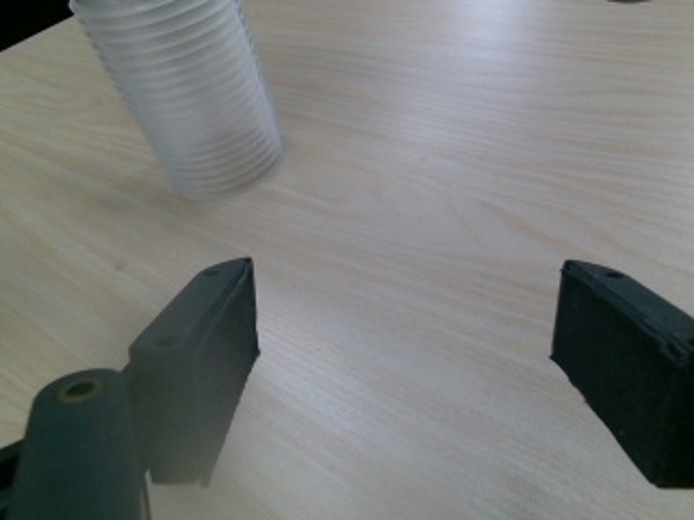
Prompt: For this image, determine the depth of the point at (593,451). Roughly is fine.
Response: roughly 14 cm

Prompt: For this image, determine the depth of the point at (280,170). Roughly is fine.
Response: roughly 26 cm

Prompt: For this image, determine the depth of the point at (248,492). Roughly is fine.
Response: roughly 15 cm

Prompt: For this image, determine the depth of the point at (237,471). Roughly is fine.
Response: roughly 16 cm

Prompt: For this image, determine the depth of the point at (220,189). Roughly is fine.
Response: roughly 26 cm

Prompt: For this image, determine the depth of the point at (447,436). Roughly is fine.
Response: roughly 15 cm

